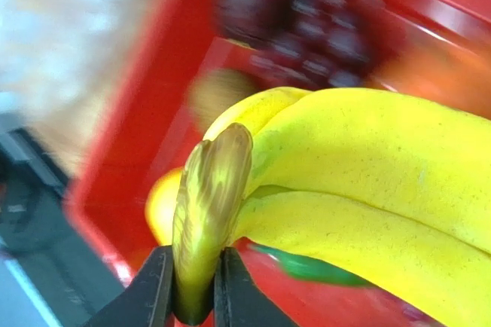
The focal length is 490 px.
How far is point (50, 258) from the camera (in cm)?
58.3
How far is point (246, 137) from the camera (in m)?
0.12
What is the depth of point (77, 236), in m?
0.56
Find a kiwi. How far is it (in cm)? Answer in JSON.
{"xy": [222, 87], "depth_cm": 37.5}
